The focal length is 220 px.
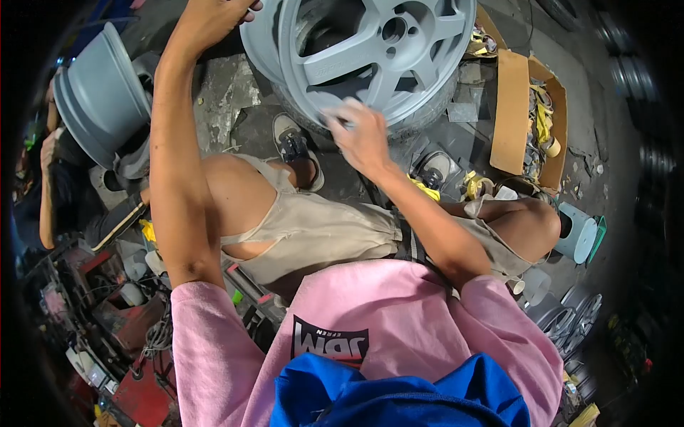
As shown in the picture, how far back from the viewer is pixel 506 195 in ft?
2.087

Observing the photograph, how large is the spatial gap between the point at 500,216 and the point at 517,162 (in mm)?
329

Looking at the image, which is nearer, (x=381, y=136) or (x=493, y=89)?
(x=381, y=136)

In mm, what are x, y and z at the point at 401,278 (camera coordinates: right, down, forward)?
(90, 95, 354)

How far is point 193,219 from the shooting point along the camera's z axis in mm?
180

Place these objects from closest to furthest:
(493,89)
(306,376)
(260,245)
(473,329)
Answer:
(306,376), (473,329), (260,245), (493,89)

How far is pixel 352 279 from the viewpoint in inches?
12.43

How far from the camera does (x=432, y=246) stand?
326mm

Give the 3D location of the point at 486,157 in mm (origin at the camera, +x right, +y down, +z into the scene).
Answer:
(506, -238, 661)

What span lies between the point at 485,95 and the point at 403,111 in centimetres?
43.0

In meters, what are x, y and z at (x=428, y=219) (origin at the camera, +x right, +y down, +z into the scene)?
(0.118, -0.004, 0.306)

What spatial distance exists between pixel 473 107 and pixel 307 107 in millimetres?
623

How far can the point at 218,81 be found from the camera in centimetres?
57.6

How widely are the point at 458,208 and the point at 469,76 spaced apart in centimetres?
53.7

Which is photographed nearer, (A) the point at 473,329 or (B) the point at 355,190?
(A) the point at 473,329

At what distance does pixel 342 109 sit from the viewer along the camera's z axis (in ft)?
1.018

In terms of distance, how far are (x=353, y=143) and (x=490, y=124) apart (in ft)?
2.120

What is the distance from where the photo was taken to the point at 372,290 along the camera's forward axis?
1.079 ft

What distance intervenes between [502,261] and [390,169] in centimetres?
28.4

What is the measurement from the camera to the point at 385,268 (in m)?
0.351

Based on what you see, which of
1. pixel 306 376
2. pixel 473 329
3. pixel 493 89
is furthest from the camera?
pixel 493 89

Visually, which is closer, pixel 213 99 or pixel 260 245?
pixel 260 245

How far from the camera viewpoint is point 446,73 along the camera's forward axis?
42.9cm
